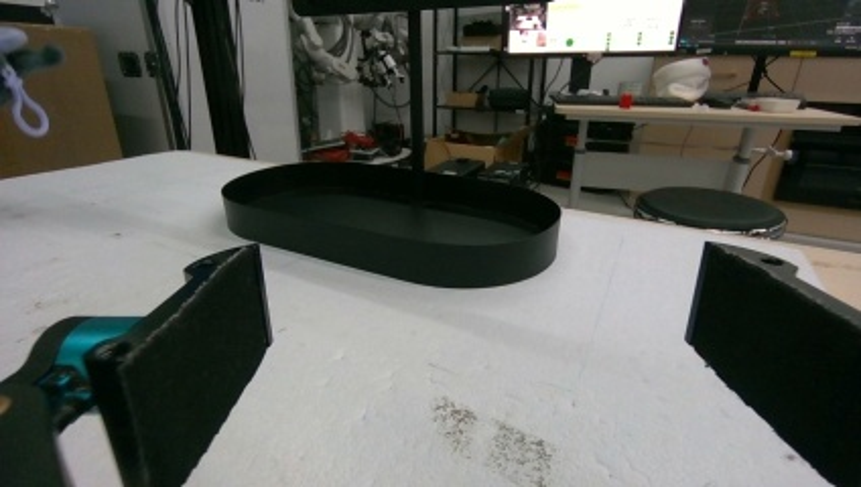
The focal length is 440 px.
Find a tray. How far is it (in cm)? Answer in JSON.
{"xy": [396, 224], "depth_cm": 38.4}
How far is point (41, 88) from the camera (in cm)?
160.5
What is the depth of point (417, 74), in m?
0.378
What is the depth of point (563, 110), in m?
1.345
